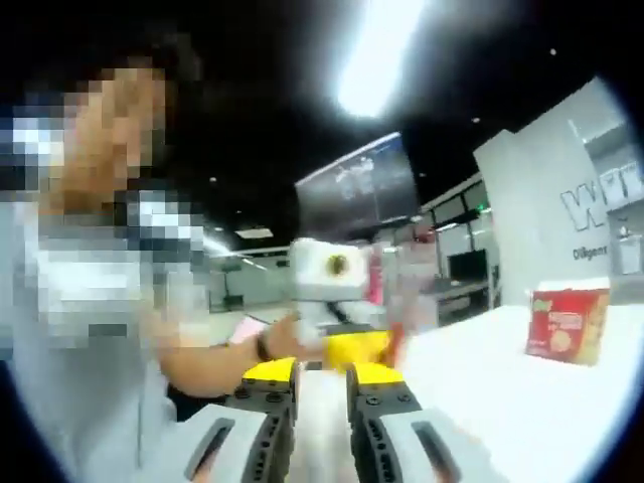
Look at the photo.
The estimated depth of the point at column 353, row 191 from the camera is 0.818 m.
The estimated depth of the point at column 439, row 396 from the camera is 0.315 m.
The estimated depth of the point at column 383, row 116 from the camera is 1.816 m.
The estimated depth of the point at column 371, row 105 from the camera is 1.589 m.
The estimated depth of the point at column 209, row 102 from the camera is 1.347 m.
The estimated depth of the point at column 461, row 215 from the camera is 3.357 m.
